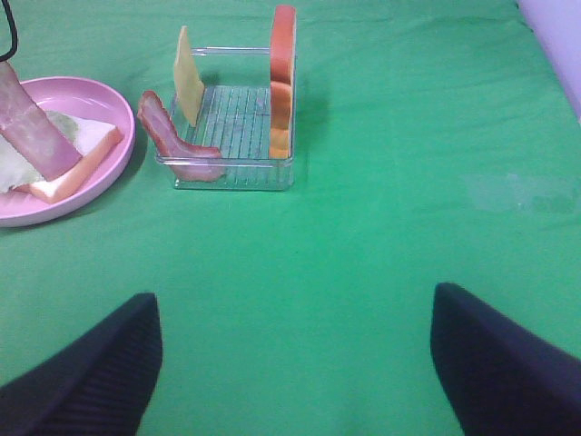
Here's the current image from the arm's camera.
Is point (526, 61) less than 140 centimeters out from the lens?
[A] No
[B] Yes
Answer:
[B]
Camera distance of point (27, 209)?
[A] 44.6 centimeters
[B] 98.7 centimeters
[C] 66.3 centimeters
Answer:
[A]
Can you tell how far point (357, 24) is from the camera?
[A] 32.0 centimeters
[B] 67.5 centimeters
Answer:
[B]
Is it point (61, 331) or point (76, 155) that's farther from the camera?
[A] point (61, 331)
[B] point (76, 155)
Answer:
[B]
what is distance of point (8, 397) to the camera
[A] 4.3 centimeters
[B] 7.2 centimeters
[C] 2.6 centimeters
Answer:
[B]
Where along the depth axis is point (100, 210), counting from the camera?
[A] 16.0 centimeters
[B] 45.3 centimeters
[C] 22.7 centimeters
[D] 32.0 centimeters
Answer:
[B]
